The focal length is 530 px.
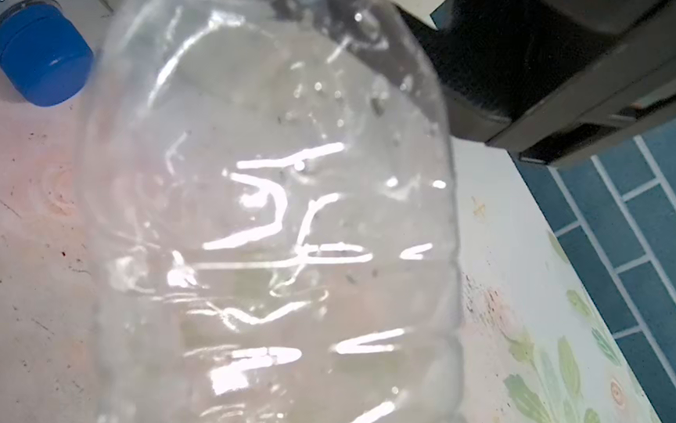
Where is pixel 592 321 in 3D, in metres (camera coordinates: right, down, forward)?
(0.247, 0.104, 0.514)

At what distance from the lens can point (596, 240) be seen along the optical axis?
1.946ft

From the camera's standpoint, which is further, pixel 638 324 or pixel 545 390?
pixel 638 324

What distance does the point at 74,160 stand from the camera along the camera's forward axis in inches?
8.82

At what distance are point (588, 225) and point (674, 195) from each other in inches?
3.29

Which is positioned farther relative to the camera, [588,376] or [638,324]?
[638,324]

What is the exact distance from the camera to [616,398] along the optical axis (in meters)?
0.47

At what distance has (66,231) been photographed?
206 millimetres

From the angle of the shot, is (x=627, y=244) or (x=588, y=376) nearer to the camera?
(x=588, y=376)

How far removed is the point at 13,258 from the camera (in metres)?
0.19

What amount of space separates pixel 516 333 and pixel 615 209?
0.25 metres

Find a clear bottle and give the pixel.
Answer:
[275,301]

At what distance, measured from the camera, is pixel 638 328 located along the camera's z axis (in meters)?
0.58

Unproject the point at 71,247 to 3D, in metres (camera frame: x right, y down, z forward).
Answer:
(-0.107, 0.015, 0.205)

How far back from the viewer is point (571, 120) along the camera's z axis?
8.6 centimetres

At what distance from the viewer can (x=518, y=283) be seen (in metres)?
0.44

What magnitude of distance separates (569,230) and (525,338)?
238 mm

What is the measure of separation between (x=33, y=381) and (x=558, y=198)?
0.56 metres
